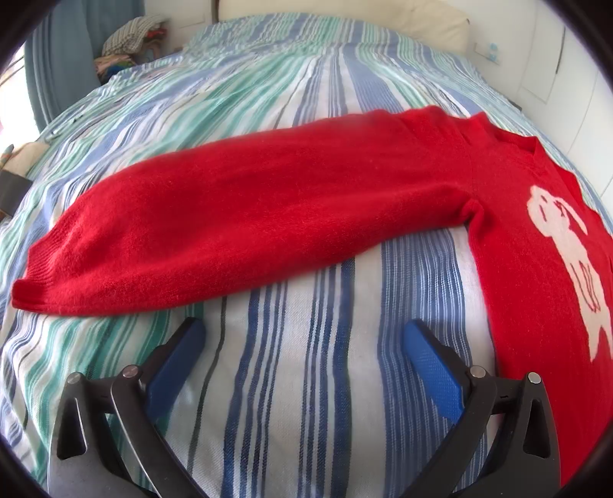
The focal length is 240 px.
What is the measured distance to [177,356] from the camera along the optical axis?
0.065 m

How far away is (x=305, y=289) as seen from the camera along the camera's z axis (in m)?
0.090

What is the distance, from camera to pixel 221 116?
0.570 feet

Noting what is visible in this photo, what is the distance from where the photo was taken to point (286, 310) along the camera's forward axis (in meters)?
0.085

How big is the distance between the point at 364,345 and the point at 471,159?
18.9 centimetres

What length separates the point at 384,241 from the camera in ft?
0.351

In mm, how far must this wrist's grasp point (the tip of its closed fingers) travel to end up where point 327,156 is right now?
96

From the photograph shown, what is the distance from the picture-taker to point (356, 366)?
7.4 cm

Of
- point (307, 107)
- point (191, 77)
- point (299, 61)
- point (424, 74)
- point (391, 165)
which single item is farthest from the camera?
point (424, 74)

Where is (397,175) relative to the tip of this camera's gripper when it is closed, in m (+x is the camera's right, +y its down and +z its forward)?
(0.059, -0.084, 0.004)

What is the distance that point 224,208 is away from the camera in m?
0.111

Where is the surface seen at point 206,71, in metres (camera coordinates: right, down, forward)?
(-0.188, -0.351, 0.324)

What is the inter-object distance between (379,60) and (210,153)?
755 mm

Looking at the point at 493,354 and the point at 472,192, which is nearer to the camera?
the point at 493,354

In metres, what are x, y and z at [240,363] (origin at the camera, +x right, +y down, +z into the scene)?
(-0.022, 0.038, 0.073)

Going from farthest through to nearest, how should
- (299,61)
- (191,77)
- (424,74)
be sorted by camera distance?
(424,74), (299,61), (191,77)

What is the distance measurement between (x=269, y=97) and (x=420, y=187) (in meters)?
0.182

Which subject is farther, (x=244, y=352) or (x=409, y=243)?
(x=409, y=243)

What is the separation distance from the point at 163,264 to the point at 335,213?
0.080 meters

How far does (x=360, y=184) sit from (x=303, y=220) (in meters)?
0.045

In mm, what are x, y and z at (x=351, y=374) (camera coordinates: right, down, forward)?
(16, 41, 73)

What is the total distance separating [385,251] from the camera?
0.341 ft

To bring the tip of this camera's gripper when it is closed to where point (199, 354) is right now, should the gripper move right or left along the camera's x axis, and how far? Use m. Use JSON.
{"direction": "left", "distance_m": 0.039}

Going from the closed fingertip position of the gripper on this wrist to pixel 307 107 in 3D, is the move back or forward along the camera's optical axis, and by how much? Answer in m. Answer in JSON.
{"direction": "forward", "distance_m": 0.056}

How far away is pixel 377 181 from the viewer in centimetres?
12.9

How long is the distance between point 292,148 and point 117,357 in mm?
145

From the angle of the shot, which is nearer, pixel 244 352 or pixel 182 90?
pixel 244 352
